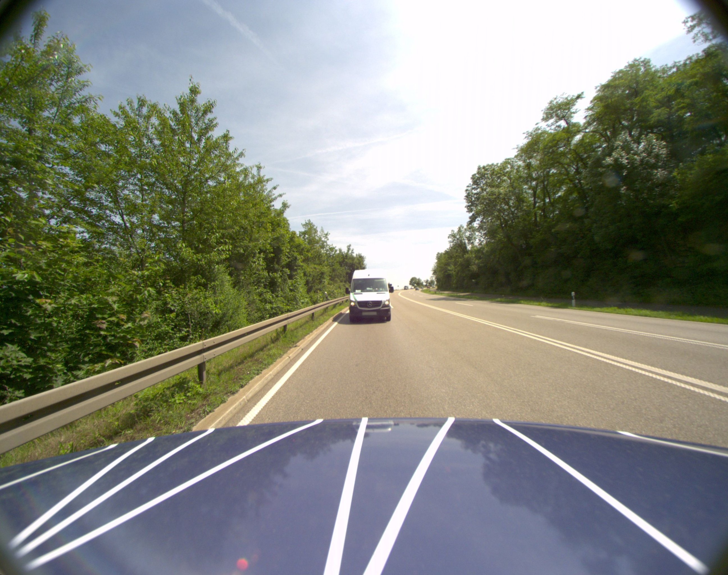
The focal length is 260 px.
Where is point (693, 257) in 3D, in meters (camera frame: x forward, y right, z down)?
(16.99, 21.78, -2.21)

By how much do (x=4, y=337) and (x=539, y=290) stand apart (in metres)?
37.3

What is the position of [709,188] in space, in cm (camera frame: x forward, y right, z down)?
(1318, 1775, -524)

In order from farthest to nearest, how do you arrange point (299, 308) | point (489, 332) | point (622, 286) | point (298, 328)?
1. point (622, 286)
2. point (299, 308)
3. point (298, 328)
4. point (489, 332)

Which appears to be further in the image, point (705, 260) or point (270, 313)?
point (705, 260)

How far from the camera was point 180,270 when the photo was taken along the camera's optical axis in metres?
6.82

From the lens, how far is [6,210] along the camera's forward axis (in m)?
3.73

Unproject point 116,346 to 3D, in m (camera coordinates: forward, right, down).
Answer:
(4.36, -4.24, 0.96)

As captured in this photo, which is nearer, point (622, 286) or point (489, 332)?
point (489, 332)

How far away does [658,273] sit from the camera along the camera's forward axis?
18.1 m

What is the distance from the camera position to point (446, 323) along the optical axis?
11.4 m

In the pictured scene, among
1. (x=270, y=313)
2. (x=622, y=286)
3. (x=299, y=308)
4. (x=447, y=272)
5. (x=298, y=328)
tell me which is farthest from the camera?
(x=447, y=272)

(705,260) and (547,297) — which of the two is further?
(547,297)

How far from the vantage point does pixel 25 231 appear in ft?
12.5

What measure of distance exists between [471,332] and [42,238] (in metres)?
10.5

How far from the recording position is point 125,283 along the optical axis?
5026 mm

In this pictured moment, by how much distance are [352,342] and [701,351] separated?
8.49m

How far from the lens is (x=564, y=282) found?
26424 millimetres

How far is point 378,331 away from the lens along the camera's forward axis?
9.95m

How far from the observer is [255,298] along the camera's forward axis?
36.5 ft

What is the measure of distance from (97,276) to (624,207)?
27.2 meters

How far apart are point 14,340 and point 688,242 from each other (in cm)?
3121

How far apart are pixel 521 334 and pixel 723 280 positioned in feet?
60.3
